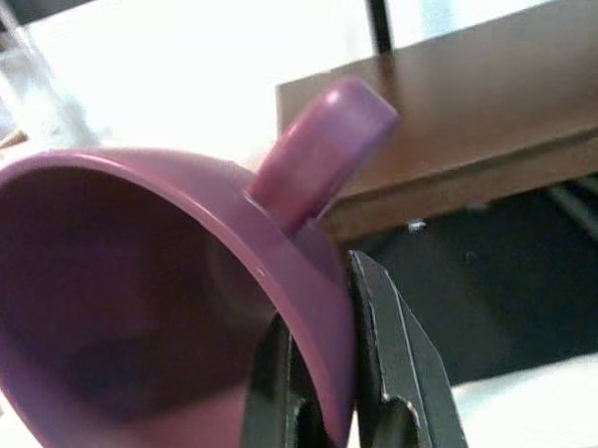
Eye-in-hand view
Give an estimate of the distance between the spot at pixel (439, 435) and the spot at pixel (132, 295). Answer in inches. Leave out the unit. 3
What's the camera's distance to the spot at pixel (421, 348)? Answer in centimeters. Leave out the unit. 7
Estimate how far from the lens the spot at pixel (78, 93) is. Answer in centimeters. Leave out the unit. 107
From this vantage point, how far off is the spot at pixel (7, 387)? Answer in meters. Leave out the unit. 0.09
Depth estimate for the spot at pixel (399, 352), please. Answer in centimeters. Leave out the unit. 7
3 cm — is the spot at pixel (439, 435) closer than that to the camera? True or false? False.
